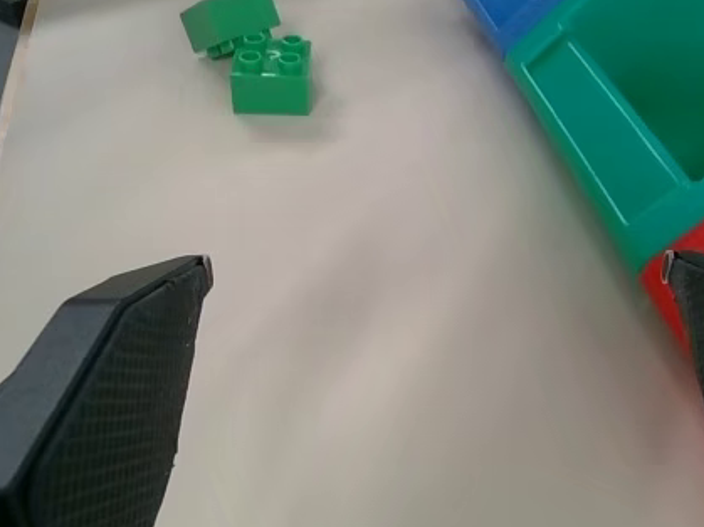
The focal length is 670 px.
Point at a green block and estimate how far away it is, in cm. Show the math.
Location: (273, 67)
Opposite edges: (232, 73), (309, 73)
Size in pixels = 309 - 232 = 77 px
True size ~ 3.1 cm
Distance from the camera = focal length * true size / size in pixels = 670 * 3.1 / 77 = 27.0 cm
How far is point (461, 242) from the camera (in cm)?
23.1
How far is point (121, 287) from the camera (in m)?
0.08
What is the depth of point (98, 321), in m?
0.07
